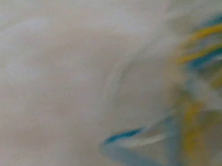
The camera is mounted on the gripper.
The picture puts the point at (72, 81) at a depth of 5.0 in.
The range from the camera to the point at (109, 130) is 4.7 in.
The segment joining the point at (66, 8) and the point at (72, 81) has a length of 1.3 in.
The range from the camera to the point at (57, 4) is 5.3 in.
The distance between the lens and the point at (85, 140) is 4.7 in.
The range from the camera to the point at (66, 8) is 5.3 in.
